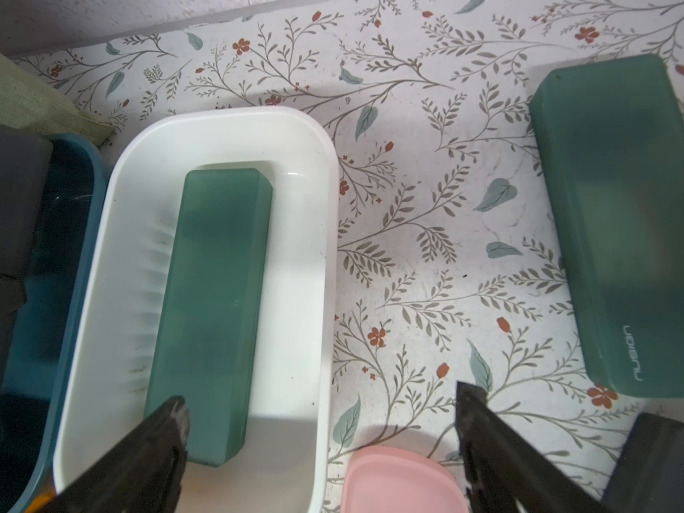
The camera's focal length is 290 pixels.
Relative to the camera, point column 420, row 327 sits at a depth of 211 mm.
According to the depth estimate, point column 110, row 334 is 188 mm from the camera.
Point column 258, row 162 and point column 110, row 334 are 159 mm apart.
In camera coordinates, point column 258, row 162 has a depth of 230 mm.
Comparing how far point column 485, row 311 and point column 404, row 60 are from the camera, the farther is point column 404, row 60.
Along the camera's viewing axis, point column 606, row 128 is 204 mm out.
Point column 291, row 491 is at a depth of 193 mm.
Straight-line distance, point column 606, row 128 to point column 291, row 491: 310 mm.
